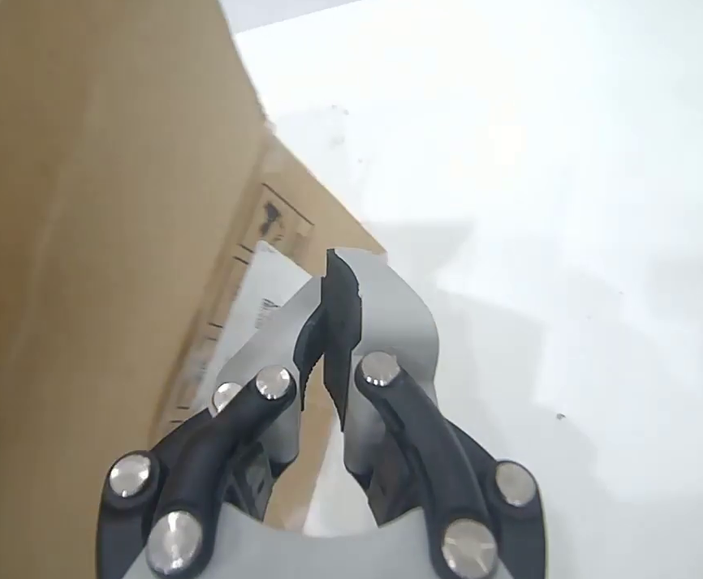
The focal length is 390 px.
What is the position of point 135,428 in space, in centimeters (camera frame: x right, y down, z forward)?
(-8.3, 5.3, 14.2)

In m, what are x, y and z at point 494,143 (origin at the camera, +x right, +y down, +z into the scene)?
(0.108, -0.112, 0.300)

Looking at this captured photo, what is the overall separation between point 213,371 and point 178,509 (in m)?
0.121

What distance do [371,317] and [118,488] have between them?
62 millimetres

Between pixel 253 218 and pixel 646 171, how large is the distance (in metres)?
0.247

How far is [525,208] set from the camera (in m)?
0.275

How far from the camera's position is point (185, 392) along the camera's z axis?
162 mm

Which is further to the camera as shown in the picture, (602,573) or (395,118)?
(395,118)

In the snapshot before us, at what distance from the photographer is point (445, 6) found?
1.194 feet

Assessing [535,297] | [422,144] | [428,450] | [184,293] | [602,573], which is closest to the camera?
[428,450]

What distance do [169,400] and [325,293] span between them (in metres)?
0.087

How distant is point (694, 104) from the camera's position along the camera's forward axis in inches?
9.55

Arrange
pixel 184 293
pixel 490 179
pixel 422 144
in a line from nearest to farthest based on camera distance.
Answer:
pixel 184 293 < pixel 490 179 < pixel 422 144

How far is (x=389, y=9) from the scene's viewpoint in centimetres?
40.0

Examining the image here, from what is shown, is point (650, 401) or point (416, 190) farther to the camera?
point (416, 190)

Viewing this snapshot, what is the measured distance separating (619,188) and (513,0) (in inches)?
8.11

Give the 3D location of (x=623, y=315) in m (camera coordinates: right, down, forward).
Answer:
(0.158, 0.016, 0.230)

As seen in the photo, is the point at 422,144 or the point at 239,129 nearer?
the point at 239,129

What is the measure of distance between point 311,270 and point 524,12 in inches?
11.72

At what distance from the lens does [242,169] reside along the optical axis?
16.9 cm

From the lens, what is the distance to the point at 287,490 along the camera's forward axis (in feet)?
0.842

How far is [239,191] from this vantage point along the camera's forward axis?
0.560 ft

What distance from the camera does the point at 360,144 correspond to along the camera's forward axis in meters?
0.363
